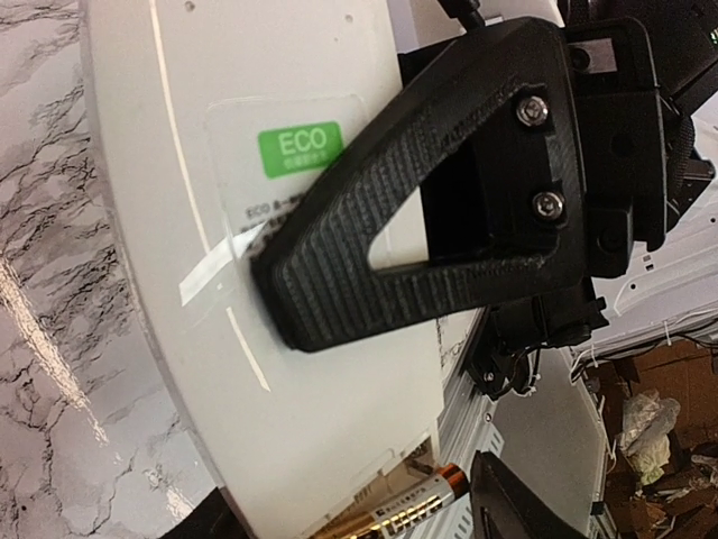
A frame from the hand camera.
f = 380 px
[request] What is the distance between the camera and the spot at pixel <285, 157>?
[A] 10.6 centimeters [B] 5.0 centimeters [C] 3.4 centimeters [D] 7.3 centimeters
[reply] [B]
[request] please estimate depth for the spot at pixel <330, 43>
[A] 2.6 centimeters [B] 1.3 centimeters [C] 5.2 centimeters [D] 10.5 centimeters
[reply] [C]
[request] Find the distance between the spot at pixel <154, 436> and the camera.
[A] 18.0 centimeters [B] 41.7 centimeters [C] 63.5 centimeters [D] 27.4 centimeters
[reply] [A]
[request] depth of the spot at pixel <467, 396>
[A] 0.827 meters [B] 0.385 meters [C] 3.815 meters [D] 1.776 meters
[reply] [B]
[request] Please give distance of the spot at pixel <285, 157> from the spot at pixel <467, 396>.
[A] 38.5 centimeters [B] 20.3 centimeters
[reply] [A]
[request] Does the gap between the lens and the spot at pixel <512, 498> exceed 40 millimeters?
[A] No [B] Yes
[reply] [B]
